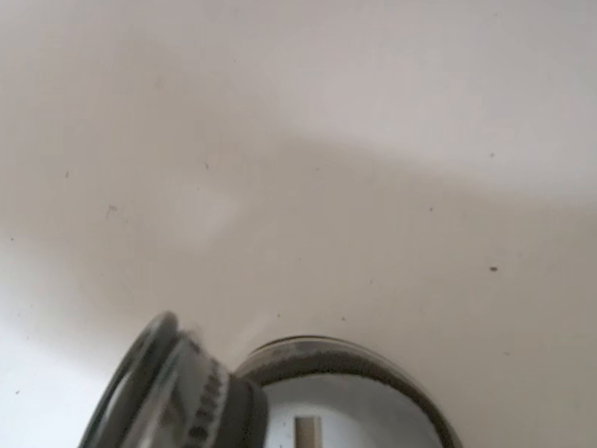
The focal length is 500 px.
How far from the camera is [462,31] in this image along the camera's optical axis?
0.403ft

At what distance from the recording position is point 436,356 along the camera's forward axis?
10.9 centimetres

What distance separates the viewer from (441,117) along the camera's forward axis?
0.395 ft

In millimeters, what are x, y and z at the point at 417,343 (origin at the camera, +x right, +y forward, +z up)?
(27, 111, -26)

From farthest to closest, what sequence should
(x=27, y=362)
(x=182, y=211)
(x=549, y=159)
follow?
(x=27, y=362)
(x=182, y=211)
(x=549, y=159)

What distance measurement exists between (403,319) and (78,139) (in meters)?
0.135

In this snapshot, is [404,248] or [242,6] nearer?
[404,248]

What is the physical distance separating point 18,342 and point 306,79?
0.445 feet

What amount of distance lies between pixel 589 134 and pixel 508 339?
0.042 m

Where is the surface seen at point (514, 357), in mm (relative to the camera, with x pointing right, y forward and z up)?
(45, 102, -26)

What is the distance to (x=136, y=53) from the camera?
7.00 inches

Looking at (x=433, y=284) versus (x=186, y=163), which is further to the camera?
(x=186, y=163)

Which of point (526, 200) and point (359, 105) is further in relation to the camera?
point (359, 105)

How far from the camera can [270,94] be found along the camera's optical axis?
146mm

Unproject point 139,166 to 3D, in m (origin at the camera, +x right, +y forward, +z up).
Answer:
(-0.052, 0.166, 0.017)

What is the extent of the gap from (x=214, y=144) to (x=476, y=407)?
9.8 cm

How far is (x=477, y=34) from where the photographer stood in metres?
0.121

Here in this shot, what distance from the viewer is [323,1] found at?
0.472 feet

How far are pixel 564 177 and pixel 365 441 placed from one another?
6.8 centimetres

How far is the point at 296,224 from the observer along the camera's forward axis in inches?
5.21

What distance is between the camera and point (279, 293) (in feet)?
0.428

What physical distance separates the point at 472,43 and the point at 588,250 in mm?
51

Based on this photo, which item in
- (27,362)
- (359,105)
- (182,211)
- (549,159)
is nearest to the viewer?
(549,159)
